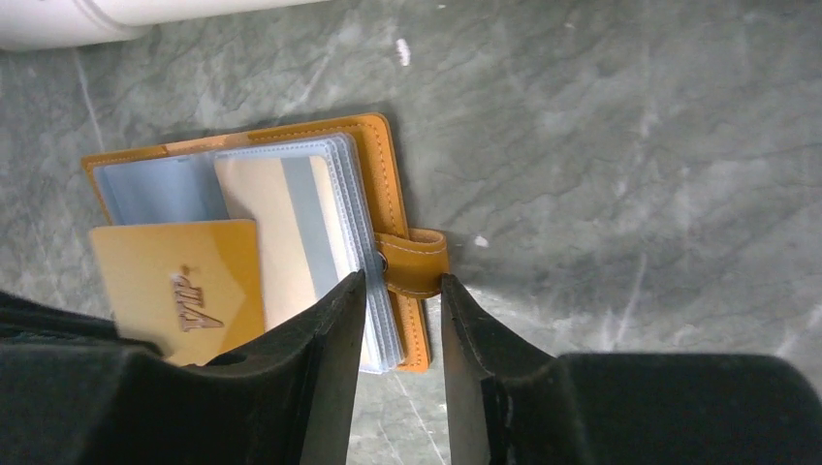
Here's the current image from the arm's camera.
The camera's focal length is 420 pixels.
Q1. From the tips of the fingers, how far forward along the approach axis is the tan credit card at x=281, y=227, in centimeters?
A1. Close to 2.1 cm.

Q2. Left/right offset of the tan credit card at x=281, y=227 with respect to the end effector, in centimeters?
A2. 4.6 cm to the left, approximately.

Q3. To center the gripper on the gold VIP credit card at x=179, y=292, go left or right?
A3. Should be left.

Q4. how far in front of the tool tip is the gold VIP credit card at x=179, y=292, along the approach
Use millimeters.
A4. Roughly 5 mm ahead of the tips.

